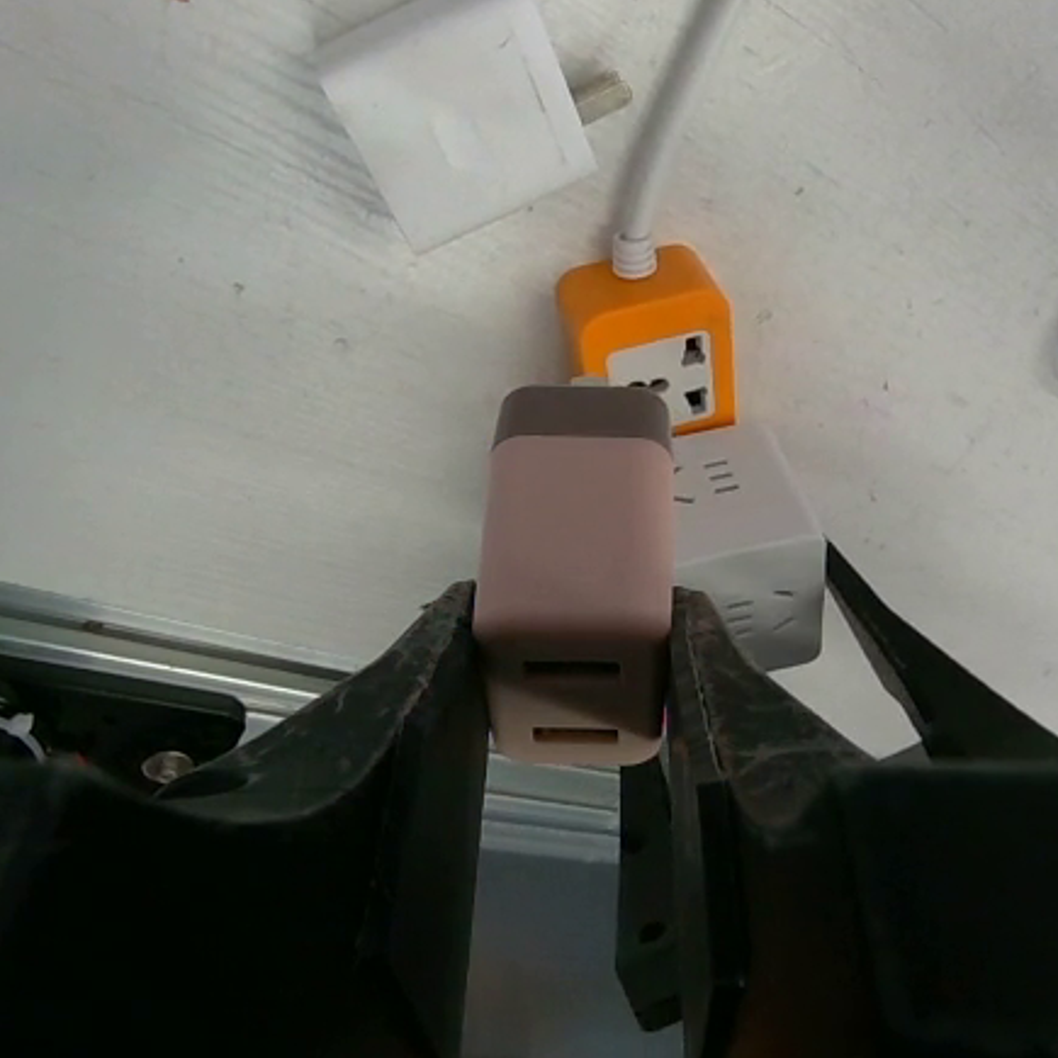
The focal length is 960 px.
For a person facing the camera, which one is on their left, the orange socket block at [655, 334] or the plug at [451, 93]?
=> the orange socket block
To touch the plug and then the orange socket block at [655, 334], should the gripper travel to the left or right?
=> right
